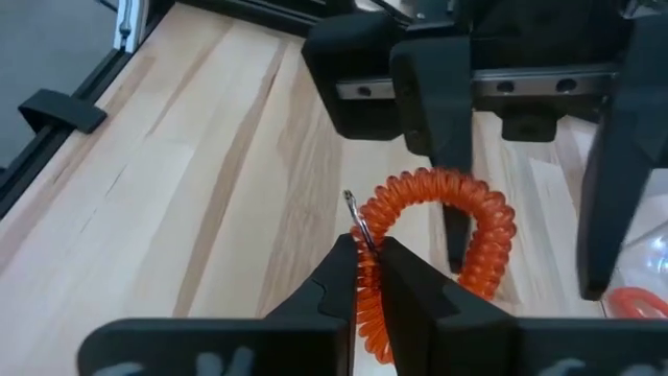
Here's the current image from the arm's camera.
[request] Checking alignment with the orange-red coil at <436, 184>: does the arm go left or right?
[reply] right
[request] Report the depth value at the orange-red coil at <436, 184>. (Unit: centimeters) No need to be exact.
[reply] 10
